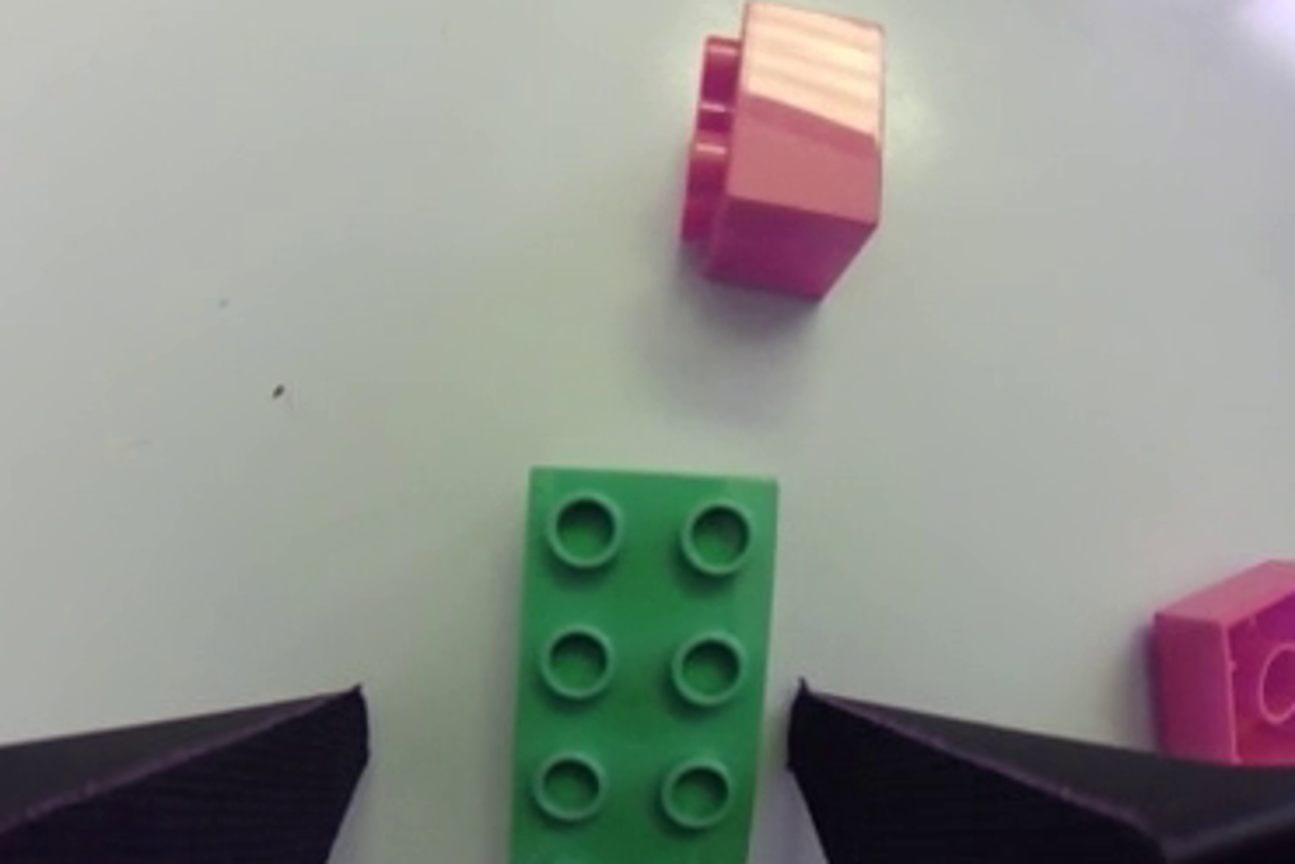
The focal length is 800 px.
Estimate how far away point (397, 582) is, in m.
0.119
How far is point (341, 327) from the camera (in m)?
0.122
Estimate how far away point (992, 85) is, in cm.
11.4
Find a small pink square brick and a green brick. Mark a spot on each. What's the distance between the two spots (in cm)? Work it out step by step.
Small pink square brick: at (785, 155), depth ≈ 8.6 cm
Green brick: at (645, 648), depth ≈ 9.5 cm
Difference in the image plane ≈ 6.1 cm
Depth difference = 9.5 − 8.6 = 0.9 cm
Straight-line distance = √(difference in the image plane² + depth difference²) = √(6.1² + 0.9²) = 6.2 cm
